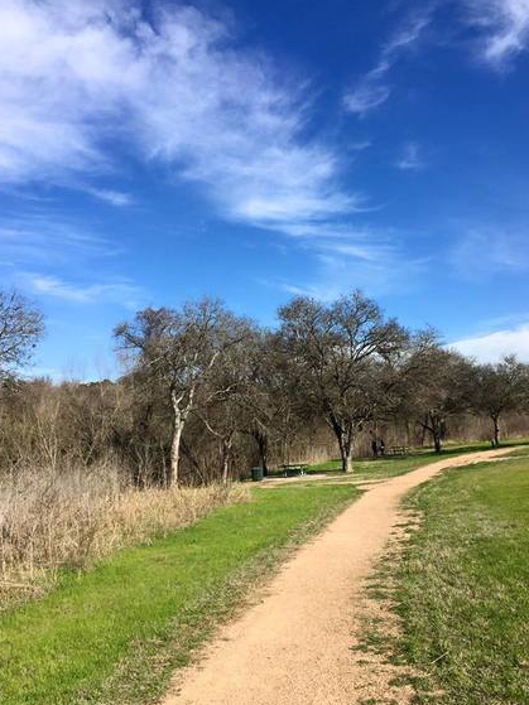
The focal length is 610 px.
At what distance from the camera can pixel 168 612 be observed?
7.75m

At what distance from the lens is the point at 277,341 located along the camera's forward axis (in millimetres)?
39572

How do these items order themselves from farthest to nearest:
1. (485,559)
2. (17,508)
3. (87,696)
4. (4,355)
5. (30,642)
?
(4,355) > (17,508) > (485,559) > (30,642) > (87,696)

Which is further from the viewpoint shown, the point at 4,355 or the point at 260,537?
the point at 4,355

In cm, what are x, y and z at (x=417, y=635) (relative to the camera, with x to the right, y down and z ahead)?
(155, 287, 618)

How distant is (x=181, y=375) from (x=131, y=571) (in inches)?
1007

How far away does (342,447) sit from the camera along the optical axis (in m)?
37.1

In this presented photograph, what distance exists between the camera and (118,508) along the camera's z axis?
14562 mm

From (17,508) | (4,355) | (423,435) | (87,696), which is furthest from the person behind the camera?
(423,435)

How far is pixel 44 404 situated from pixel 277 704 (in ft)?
121

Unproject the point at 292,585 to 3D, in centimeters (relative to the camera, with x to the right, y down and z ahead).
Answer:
(40, 340, 888)

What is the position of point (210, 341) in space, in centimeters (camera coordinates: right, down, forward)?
(-322, -66, 3647)

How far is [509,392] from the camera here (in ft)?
164

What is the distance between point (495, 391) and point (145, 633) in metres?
47.9

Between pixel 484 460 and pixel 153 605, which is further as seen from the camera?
pixel 484 460

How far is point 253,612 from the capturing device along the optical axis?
768 centimetres

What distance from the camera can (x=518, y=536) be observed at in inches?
411

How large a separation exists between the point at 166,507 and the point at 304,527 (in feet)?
14.3

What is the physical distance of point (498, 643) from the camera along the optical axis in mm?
5609

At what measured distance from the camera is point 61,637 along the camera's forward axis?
274 inches

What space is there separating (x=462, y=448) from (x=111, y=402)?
29.9 m

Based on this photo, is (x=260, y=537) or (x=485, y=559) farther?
(x=260, y=537)

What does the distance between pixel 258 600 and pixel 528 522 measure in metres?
6.26
